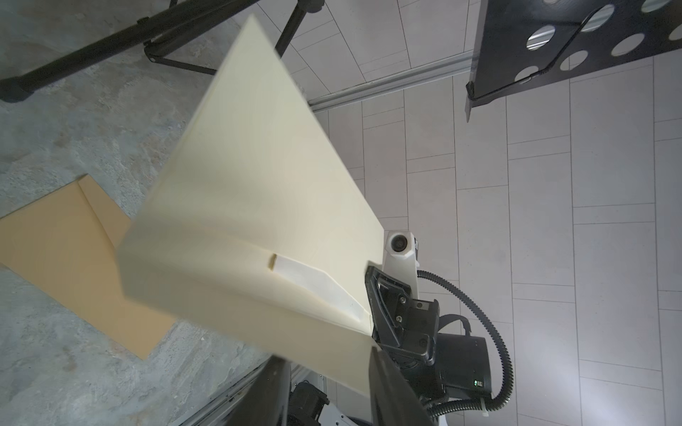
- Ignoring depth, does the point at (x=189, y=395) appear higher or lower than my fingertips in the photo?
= Lower.
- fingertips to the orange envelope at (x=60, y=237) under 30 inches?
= Yes.
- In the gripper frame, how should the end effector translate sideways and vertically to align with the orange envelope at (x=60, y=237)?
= Left 12.0 inches and down 1.7 inches.
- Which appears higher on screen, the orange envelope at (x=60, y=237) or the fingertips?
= The orange envelope at (x=60, y=237).
